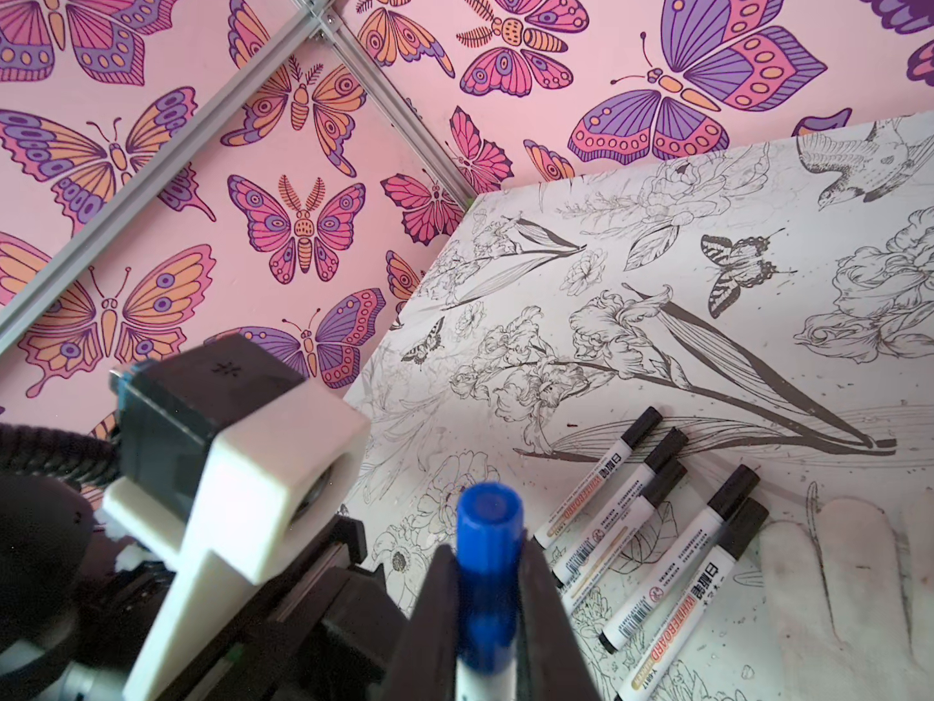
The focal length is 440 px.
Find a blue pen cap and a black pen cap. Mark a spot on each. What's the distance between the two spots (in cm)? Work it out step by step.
Blue pen cap: pixel (488, 513), depth ≈ 8.1 cm
Black pen cap: pixel (664, 481), depth ≈ 30.4 cm
Difference in the image plane ≈ 14.4 cm
Depth difference = 30.4 − 8.1 = 22.3 cm
Total distance = √(difference in the image plane² + depth difference²) = √(14.4² + 22.3²) = 26.5 cm
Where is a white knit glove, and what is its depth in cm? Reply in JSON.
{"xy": [858, 669], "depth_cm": 20.7}
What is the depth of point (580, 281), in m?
0.501
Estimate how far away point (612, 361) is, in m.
0.406
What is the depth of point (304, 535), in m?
0.101
